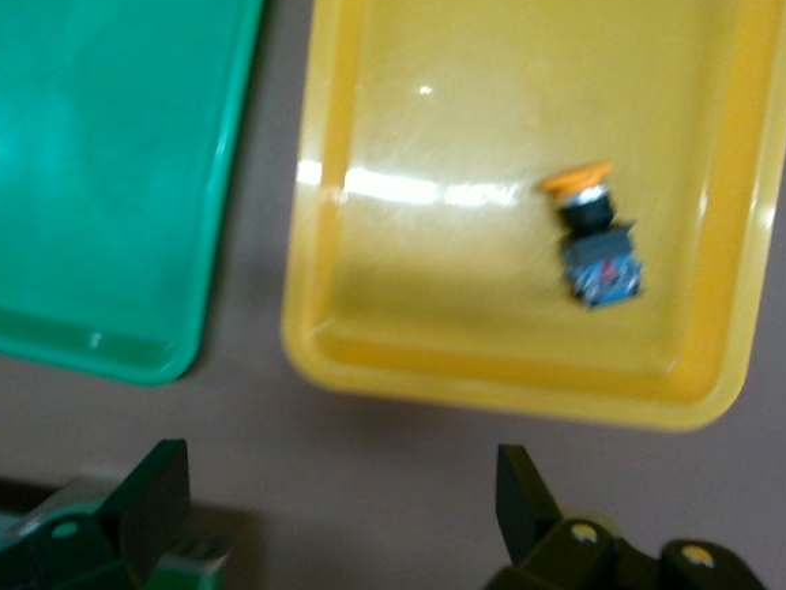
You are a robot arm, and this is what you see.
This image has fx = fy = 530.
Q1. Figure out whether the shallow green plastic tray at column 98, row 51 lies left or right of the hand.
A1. left

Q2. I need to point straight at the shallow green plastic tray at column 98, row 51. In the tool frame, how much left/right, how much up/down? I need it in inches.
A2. left: 6.4 / up: 6.8

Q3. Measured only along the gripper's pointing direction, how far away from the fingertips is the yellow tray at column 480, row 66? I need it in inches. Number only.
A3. 6.7

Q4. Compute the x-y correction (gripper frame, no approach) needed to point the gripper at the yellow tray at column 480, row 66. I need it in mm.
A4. right: 71 / up: 160

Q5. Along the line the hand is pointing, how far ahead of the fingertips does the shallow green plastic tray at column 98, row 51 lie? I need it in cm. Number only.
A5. 18.1

